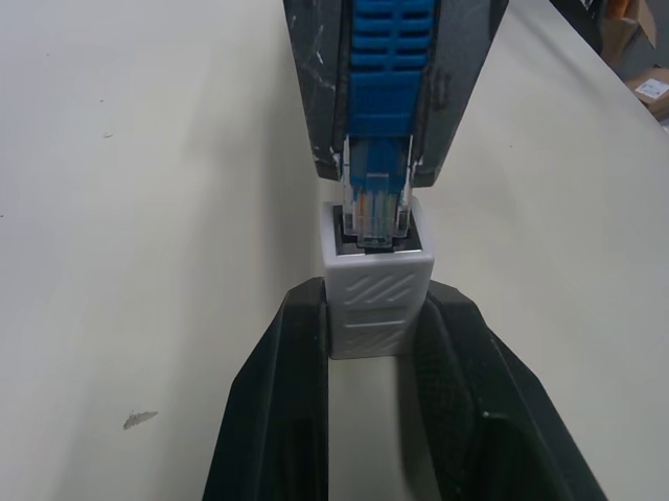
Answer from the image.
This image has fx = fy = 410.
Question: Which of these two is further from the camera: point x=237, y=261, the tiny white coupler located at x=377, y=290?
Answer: Point x=237, y=261

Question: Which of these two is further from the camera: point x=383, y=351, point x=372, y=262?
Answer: Point x=383, y=351

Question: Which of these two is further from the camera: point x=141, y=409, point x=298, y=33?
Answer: Point x=141, y=409

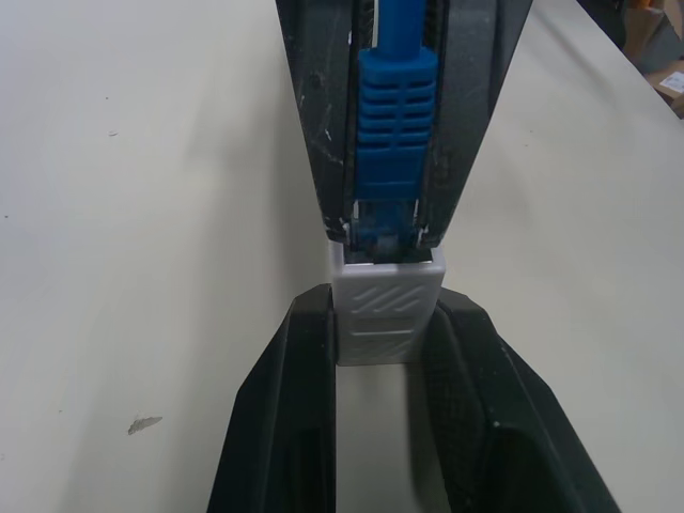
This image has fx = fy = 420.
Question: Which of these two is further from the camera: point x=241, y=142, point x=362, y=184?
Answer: Point x=241, y=142

